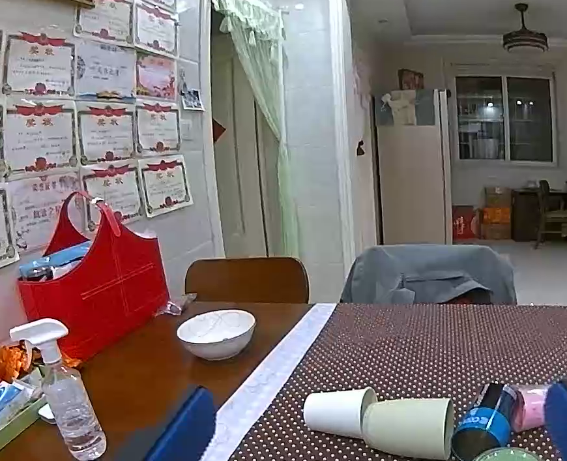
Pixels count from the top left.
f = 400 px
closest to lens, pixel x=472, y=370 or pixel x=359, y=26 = pixel x=472, y=370
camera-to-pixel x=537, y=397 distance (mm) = 395
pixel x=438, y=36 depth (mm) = 4269
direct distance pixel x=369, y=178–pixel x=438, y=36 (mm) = 2371
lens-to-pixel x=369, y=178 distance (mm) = 3438
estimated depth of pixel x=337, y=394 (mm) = 494
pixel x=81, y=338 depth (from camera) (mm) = 823
